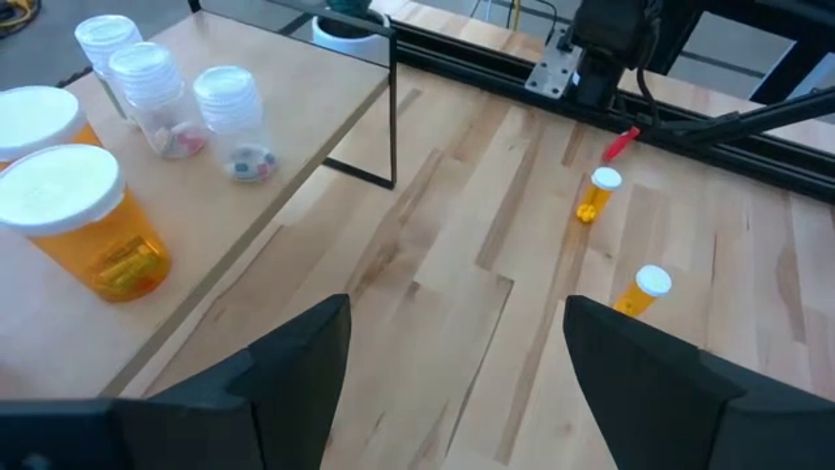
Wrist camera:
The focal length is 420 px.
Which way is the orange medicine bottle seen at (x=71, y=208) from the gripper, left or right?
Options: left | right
left

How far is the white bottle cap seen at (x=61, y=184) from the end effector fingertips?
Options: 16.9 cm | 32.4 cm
16.9 cm

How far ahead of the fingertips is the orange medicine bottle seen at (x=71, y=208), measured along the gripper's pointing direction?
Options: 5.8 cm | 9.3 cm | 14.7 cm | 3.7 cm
5.8 cm

